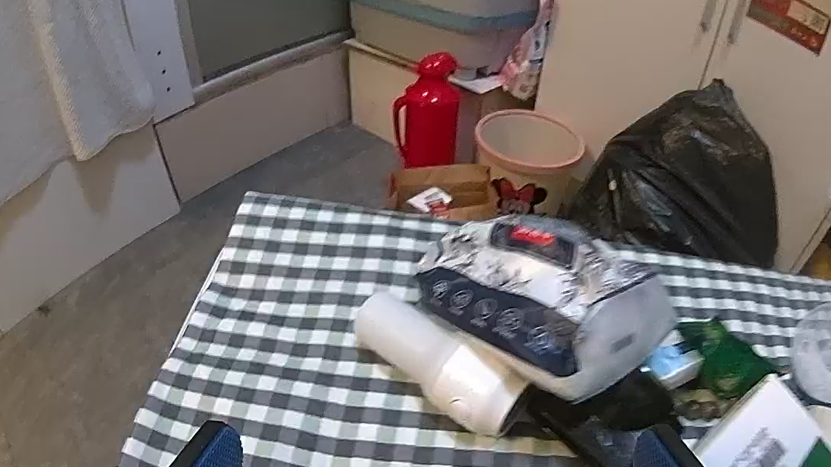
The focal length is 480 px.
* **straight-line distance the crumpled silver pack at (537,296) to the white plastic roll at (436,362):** 2 inches
